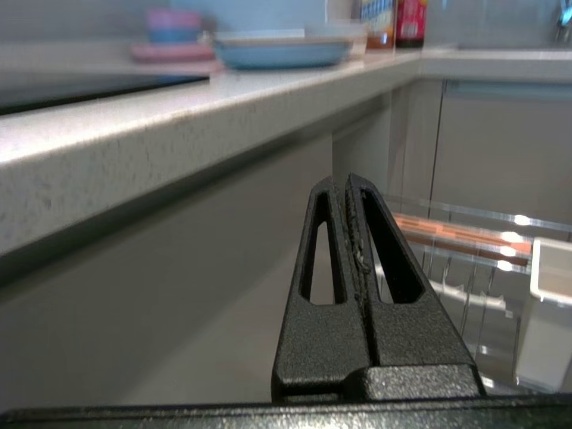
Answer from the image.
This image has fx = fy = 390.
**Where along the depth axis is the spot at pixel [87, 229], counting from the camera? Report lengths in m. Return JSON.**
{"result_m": 0.24}

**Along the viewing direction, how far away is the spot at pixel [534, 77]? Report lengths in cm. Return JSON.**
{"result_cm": 63}

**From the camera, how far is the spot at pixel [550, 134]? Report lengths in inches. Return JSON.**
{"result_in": 26}

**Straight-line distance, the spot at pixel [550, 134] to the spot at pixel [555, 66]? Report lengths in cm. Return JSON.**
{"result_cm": 12}

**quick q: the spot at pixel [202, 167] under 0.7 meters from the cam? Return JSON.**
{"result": true}

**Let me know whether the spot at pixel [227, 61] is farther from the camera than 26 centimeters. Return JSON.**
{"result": true}

